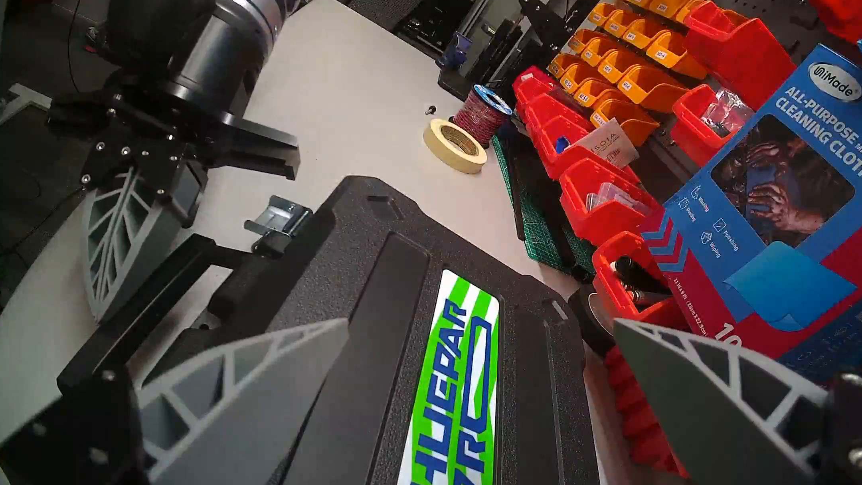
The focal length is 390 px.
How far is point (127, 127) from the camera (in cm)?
16.8
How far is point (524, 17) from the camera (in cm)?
94.0
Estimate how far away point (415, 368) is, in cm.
18.3
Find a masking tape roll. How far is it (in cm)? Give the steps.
Pixel: (447, 139)
Edges: (425, 128), (483, 164)
Span in the image = √((483 − 425)² + (164 − 128)²) = 68 px
Actual span ≈ 11.2 cm
Distance = focal length × actual span ÷ span in the image = 390 × 11.2 ÷ 68 = 64.2 cm
